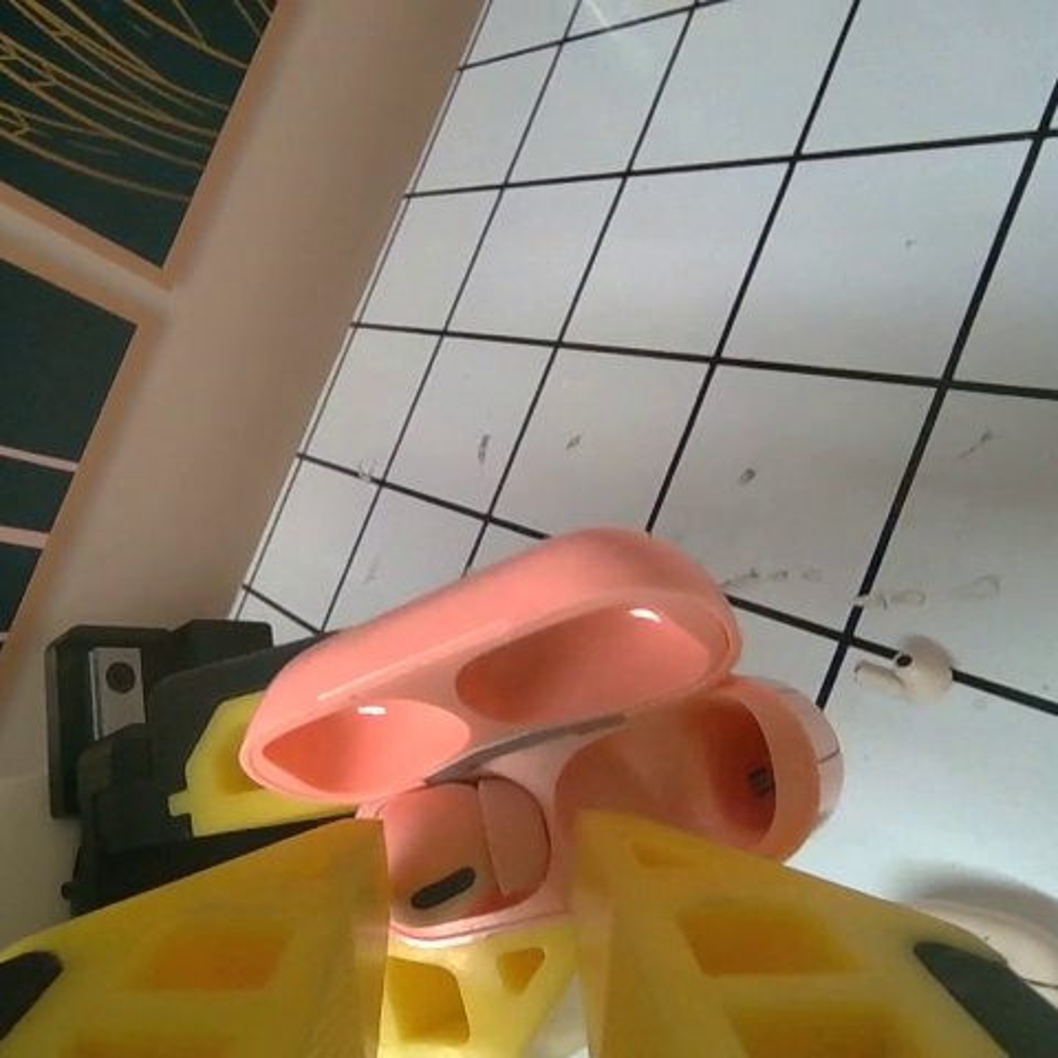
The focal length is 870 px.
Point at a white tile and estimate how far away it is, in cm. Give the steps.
Location: (790, 474)
Endpoints: (743, 597), (824, 380)
Apparent size = √((824 - 743)² + (597 - 380)²) = 232 px
Real size ≈ 9.3 cm
Depth = focal length × real size / apparent size = 870 × 9.3 / 232 = 34.9 cm
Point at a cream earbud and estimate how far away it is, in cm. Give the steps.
Location: (922, 671)
Endpoints: (880, 689), (948, 657)
Apparent size = √((948 - 880)² + (689 - 657)²) = 75 px
Real size ≈ 2.4 cm
Depth = focal length × real size / apparent size = 870 × 2.4 / 75 = 27.8 cm
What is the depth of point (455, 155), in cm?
59.1
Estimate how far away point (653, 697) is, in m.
0.09
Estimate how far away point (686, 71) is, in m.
0.46
